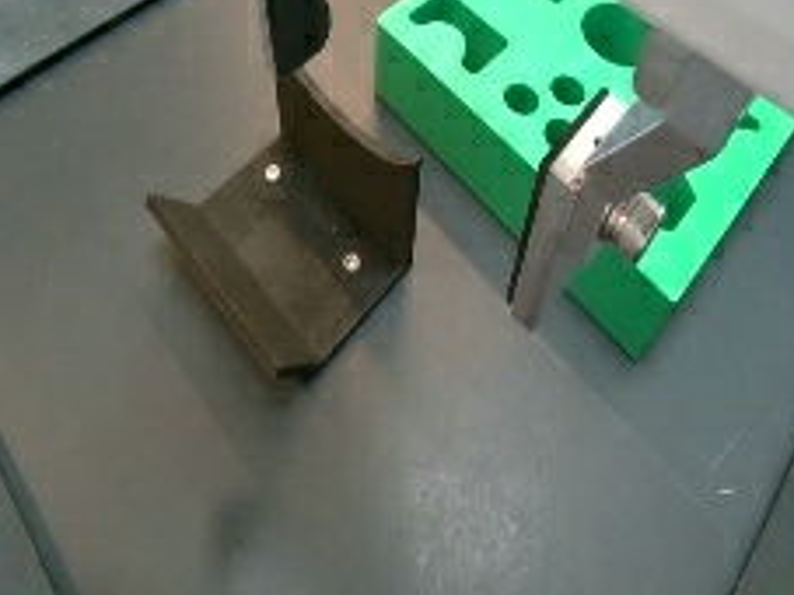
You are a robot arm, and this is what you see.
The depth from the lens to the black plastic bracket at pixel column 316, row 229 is 0.347 m.
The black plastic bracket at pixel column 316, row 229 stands 0.060 m high.
